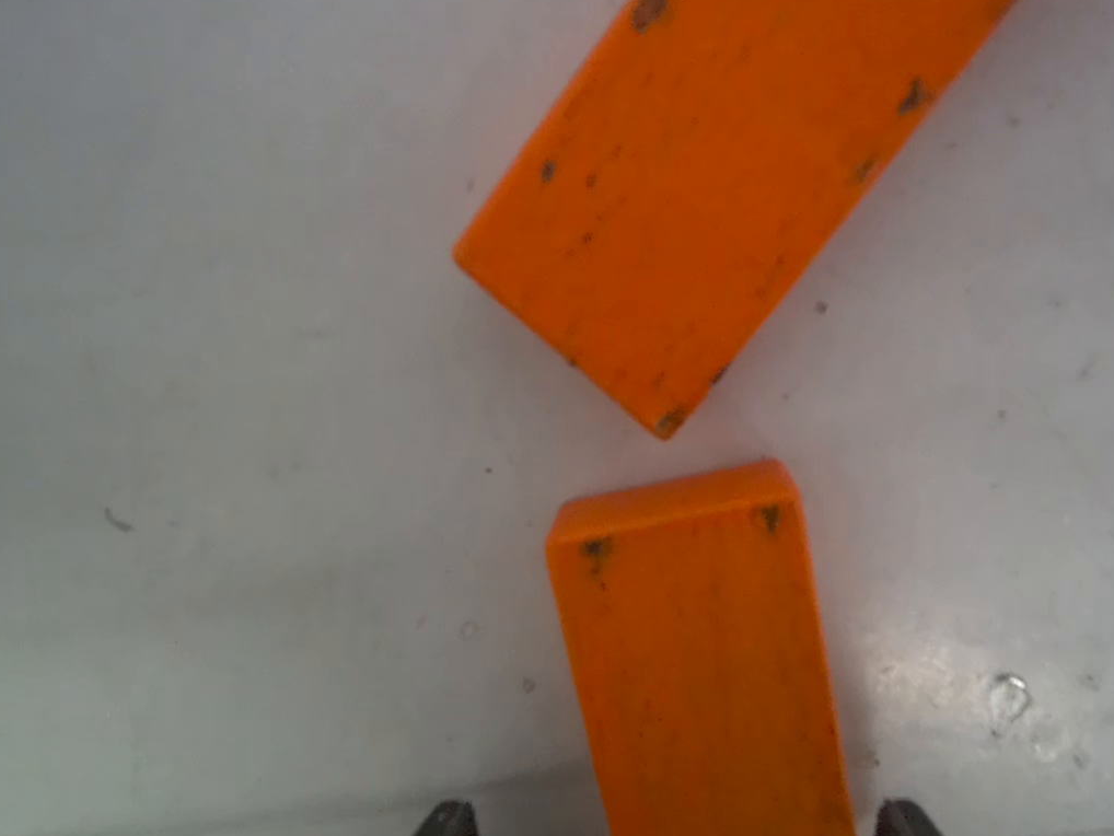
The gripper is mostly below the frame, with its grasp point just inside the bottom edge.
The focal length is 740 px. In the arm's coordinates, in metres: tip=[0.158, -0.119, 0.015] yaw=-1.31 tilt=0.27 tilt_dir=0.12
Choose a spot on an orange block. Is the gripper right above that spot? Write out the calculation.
Orange block: pixel (706, 756)
Where the gripper would land: (658, 834)
Gap right in the picture ≈ 0.004 m
Gap up in the picture ≈ 0.016 m
Picture right, in the arm's axes = (cos(yaw), sin(yaw)) = (cos(-1.31), sin(-1.31)) = (0.258, -0.966)
Picture up, in the arm's axes = (-sin(yaw), cos(yaw)) = (0.966, 0.258)
Move = gap right × picture right + gap up × picture up = 0.004 × (0.258, -0.966) + 0.016 × (0.966, 0.258) = (0.016, 0.000) m
Goal = tip + move = (0.158, -0.119) + (0.016, 0.000) = (0.174, -0.119) m
Length of the move = √(0.016² + 0.000²) = 0.016 m
Lined up (within 0.02 m)? 0.016 < 0.02, so yes
